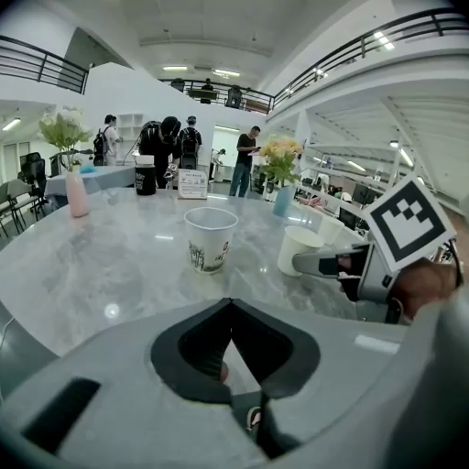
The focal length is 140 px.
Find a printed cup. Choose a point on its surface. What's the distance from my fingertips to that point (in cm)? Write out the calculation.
Where the fingertips would meet: at (241, 294), depth ≈ 11.0 cm
Printed cup: at (210, 238), depth ≈ 17.1 cm
Forward = object depth - fingertip depth = 17.1 - 11.0 = 6.1 cm
Right of the fingertips ≈ -3.5 cm
Down from the fingertips ≈ -4.4 cm
Distance = sqrt(forward^2 + right^2 + down^2) = sqrt(6.1^2 + (-3.5)^2 + (-4.4)^2) = 8.3 cm
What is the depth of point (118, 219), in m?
0.31
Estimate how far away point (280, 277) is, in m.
0.23
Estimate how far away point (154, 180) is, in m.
0.51
